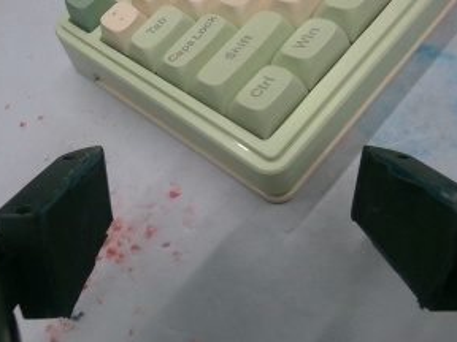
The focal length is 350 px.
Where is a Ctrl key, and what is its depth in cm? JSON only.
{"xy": [267, 100], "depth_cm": 10.8}
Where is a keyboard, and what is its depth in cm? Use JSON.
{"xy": [257, 75], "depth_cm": 11.5}
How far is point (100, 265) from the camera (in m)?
0.14
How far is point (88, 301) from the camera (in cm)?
13.0
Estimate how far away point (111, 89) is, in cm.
17.4
